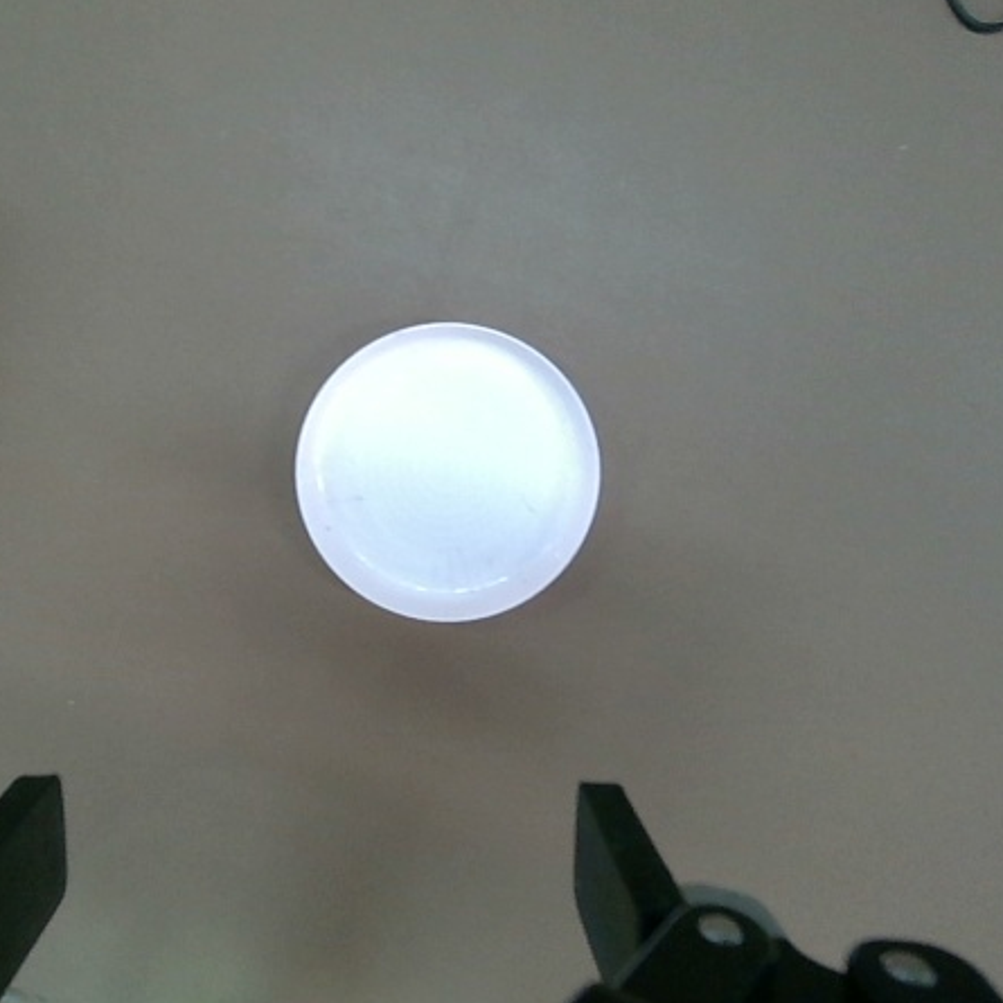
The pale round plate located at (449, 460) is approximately 19 centimetres in width.
